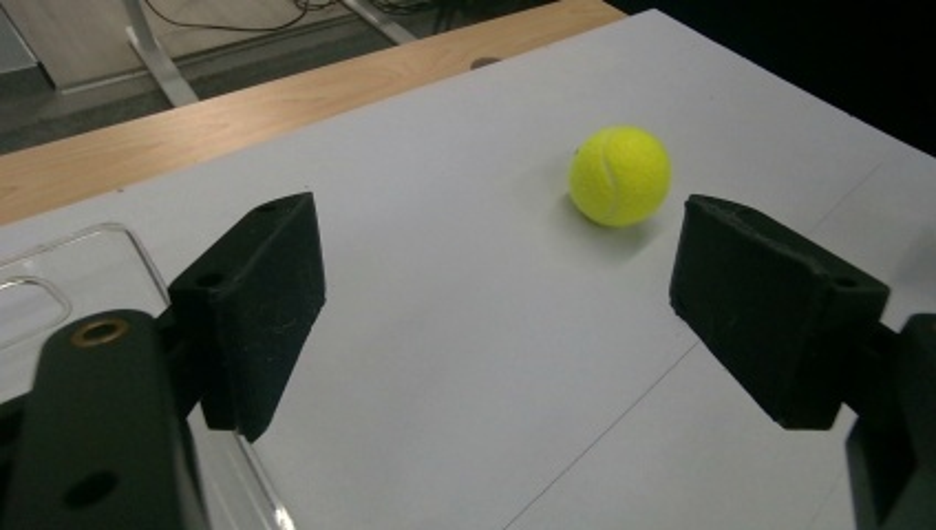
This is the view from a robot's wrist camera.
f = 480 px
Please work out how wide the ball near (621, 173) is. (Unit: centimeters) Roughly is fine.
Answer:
6
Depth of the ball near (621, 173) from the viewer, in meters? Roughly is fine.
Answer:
0.29
